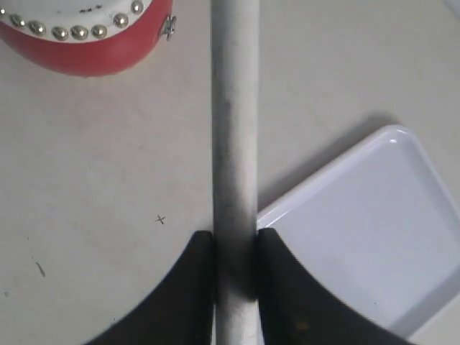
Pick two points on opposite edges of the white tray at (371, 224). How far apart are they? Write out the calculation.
True size ≈ 19.6 cm
Edges: (326, 167), (432, 316)
Apparent size = √((432 − 326)² + (316 − 167)²) = 183 px
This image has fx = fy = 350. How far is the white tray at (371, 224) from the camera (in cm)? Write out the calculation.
Depth = focal length × true size ÷ apparent size = 350 × 19.6 ÷ 183 = 37.5 cm
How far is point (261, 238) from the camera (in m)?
0.108
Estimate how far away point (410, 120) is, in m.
0.388
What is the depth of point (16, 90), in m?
0.305
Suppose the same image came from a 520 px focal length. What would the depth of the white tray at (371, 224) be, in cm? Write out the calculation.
Depth = focal length × true size ÷ apparent size = 520 × 19.6 ÷ 183 = 55.7 cm
